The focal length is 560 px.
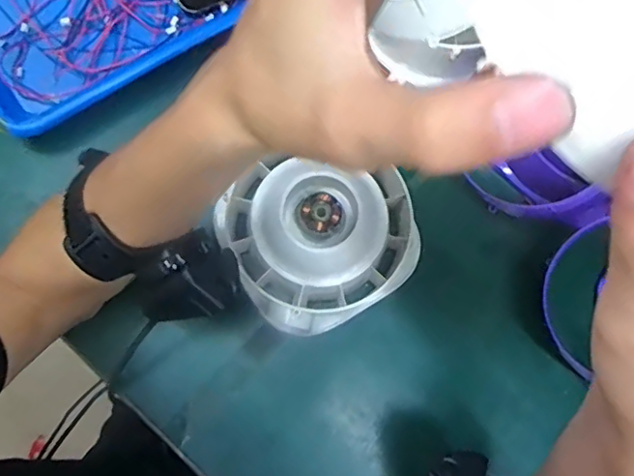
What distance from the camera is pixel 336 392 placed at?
1.364 feet

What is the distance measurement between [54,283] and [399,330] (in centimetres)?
24.4

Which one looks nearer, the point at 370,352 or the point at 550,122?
the point at 550,122

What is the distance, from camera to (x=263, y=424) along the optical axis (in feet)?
1.35

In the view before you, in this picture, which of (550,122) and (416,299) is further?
(416,299)

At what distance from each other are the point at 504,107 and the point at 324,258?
0.27 meters

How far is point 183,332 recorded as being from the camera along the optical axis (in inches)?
16.71

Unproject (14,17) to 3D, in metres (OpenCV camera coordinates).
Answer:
(-0.233, -0.169, 0.433)

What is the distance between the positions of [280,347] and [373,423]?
8.8 cm

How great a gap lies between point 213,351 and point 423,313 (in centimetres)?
16.4

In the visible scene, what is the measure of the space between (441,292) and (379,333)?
0.192ft

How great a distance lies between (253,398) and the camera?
415 mm

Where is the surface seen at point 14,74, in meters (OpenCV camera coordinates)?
(-0.232, -0.125, 0.429)

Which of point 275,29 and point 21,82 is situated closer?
point 275,29

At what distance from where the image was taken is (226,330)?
427 millimetres

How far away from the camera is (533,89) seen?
113 mm

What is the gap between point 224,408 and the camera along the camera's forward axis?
41.2 cm

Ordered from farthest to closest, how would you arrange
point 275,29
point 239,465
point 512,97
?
point 239,465
point 275,29
point 512,97

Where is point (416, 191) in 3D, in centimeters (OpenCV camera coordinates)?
(7.8, -3.7, 44.4)

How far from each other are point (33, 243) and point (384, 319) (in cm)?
24.8

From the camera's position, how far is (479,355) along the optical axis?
1.426ft

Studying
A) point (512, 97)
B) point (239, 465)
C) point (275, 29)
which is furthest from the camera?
point (239, 465)

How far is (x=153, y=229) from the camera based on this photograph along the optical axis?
279 mm
